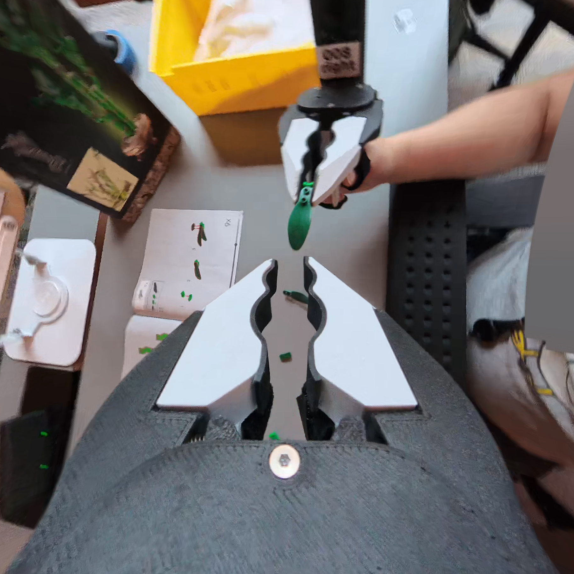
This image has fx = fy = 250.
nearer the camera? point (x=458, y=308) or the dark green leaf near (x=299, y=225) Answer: Closer: the dark green leaf near (x=299, y=225)
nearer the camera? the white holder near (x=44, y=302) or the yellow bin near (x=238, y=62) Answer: Closer: the yellow bin
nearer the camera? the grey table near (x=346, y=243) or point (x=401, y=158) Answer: Closer: point (x=401, y=158)
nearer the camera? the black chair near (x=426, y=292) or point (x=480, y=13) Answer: Closer: the black chair near (x=426, y=292)
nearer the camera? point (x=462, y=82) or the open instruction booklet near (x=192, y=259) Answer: Closer: the open instruction booklet near (x=192, y=259)
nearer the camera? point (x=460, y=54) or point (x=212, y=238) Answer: Closer: point (x=212, y=238)
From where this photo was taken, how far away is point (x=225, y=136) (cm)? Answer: Depth: 45.2 cm.
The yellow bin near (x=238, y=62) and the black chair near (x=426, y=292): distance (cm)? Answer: About 40.6 cm apart.
